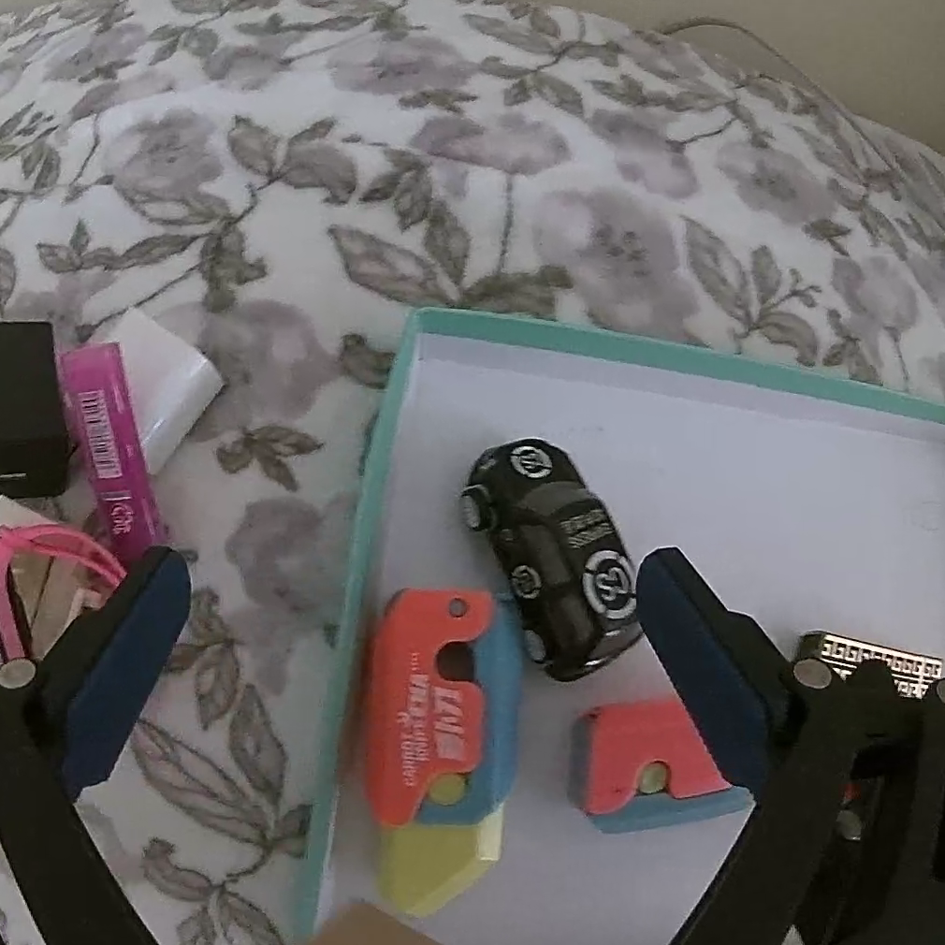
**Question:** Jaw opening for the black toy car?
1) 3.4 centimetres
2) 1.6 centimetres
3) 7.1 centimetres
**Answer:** 1

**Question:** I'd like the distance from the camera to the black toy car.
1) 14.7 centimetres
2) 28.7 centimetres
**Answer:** 1

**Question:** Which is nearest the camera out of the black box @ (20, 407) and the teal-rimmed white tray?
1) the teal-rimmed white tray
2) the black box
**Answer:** 2

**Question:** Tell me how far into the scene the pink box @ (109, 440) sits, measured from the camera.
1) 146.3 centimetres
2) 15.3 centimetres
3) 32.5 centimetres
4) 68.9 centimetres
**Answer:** 2

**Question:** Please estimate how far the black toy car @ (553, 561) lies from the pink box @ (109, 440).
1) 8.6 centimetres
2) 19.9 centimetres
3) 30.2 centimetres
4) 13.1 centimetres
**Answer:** 4

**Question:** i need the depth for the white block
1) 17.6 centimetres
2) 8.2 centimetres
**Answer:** 1

